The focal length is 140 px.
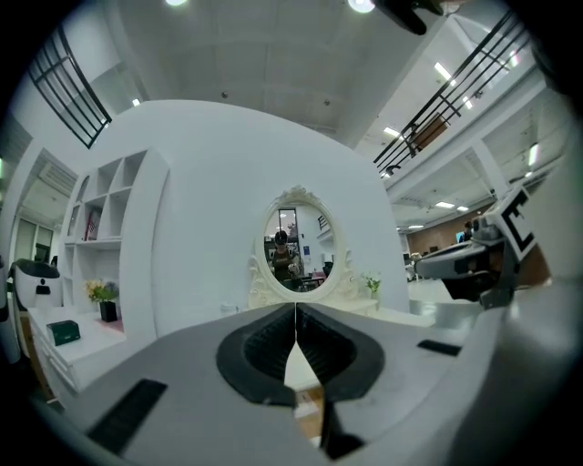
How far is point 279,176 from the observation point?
94.2cm

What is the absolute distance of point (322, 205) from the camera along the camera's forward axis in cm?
89.0

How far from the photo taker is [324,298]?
2.421ft

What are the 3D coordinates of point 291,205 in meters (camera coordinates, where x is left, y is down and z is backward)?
(0.005, -0.179, -0.891)

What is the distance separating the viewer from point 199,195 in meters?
0.810

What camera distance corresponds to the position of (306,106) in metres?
3.763

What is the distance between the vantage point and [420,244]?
531.2 centimetres

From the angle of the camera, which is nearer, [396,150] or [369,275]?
[369,275]

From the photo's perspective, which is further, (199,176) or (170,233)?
(199,176)

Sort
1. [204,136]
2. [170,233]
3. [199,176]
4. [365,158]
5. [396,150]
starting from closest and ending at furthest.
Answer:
[170,233]
[199,176]
[204,136]
[365,158]
[396,150]

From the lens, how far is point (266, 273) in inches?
28.27

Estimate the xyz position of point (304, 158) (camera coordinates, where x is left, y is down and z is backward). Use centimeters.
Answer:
(-9.9, -60.4, -104.0)

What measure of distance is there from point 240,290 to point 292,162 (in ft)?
3.189

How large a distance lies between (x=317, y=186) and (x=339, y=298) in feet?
2.563

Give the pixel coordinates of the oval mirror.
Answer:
[298,241]

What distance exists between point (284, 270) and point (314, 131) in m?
1.354

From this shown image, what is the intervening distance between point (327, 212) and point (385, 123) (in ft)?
17.778

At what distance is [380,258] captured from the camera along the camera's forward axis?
91.4cm
